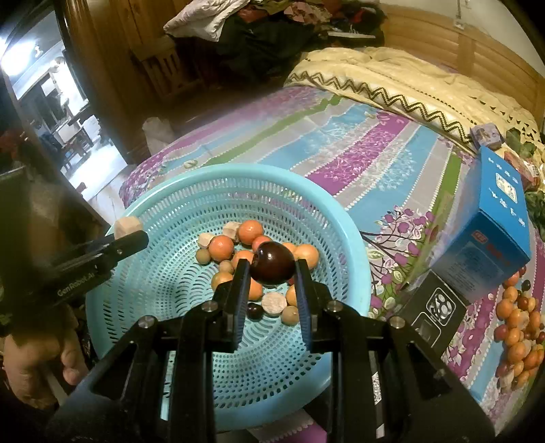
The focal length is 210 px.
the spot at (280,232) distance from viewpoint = 33 cm
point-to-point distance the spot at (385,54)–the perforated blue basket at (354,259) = 131 cm
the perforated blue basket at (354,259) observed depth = 19 cm
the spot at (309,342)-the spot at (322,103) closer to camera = the spot at (309,342)
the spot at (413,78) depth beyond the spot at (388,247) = 31 cm
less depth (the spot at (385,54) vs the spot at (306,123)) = the spot at (306,123)
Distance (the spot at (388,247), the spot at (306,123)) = 41 cm
